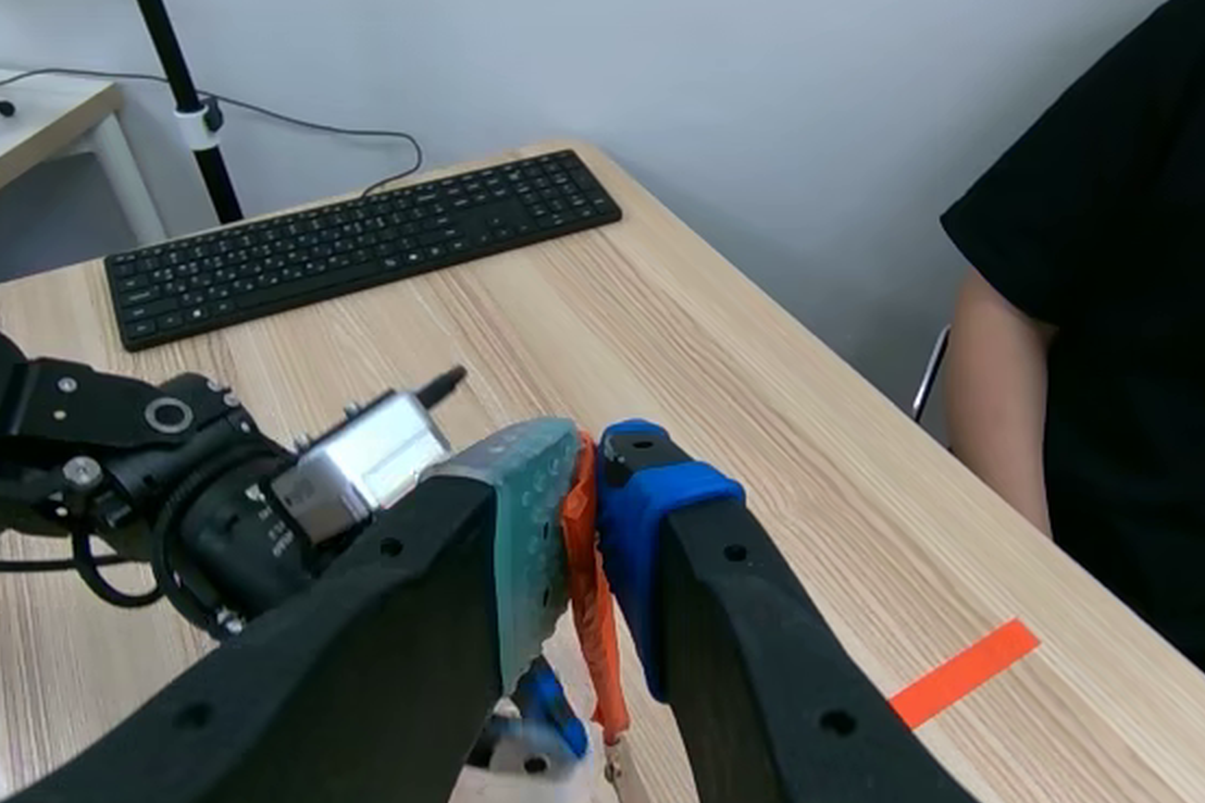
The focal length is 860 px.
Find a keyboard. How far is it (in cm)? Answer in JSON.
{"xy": [220, 277], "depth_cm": 68.6}
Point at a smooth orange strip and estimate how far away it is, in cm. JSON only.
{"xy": [1010, 640], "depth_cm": 49.1}
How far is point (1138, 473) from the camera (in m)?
0.63
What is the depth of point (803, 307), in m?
1.00
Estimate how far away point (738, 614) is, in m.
0.08
